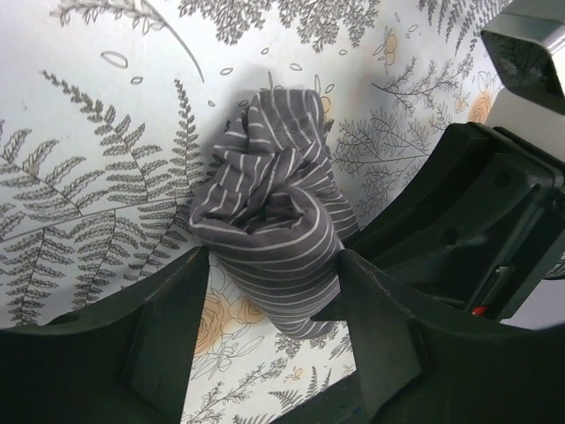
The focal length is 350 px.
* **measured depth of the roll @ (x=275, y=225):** 0.15 m
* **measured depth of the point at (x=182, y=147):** 0.14 m
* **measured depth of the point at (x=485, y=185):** 0.15 m
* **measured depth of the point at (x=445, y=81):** 0.25 m
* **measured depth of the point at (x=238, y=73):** 0.15 m
